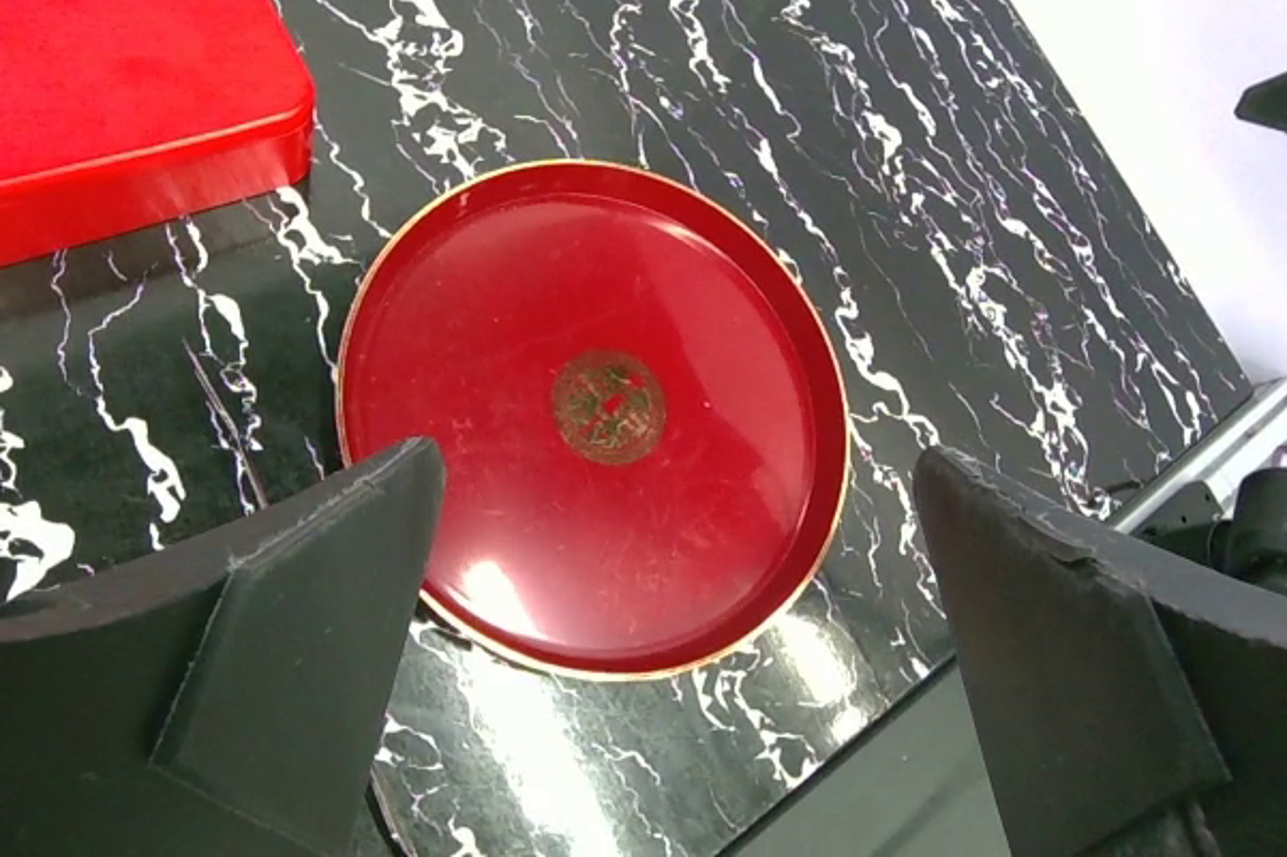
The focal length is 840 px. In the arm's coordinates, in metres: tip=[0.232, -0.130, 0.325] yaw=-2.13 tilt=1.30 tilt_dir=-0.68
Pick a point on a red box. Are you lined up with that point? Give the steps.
Red box: pixel (155, 80)
Going straight down, the gripper lands at: (427, 615)
Gap right in the image ≈ -0.161 m
Gap up in the image ≈ 0.222 m
Image right, in the arm's axes = (cos(yaw), sin(yaw)) = (cos(-2.13), sin(-2.13)) = (-0.531, -0.848)
Image up, in the arm's axes = (-sin(yaw), cos(yaw)) = (0.848, -0.531)
Move = gap right * image right + gap up * image up = -0.161 * (-0.531, -0.848) + 0.222 * (0.848, -0.531) = (0.274, 0.019) m
Goal = tip + move = (0.232, -0.130) + (0.274, 0.019) = (0.506, -0.111) m
Distance to move = sqrt(0.274^2 + 0.019^2) = 0.275 m
Lined up (within 0.02 m)? 0.275 >= 0.02, so no
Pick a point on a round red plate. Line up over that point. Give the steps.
Round red plate: pixel (615, 365)
Going straight down, the gripper lands at: (427, 615)
Gap right in the image ≈ 0.091 m
Gap up in the image ≈ 0.148 m
Image right, in the arm's axes = (cos(yaw), sin(yaw)) = (cos(-2.13), sin(-2.13)) = (-0.531, -0.848)
Image up, in the arm's axes = (-sin(yaw), cos(yaw)) = (0.848, -0.531)
Move = gap right * image right + gap up * image up = 0.091 * (-0.531, -0.848) + 0.148 * (0.848, -0.531) = (0.077, -0.156) m
Goal = tip + move = (0.232, -0.130) + (0.077, -0.156) = (0.309, -0.286) m
Distance to move = sqrt(0.077^2 + (-0.156)^2) = 0.174 m
Lined up before moving (within 0.02 m)? 0.174 >= 0.02, so no
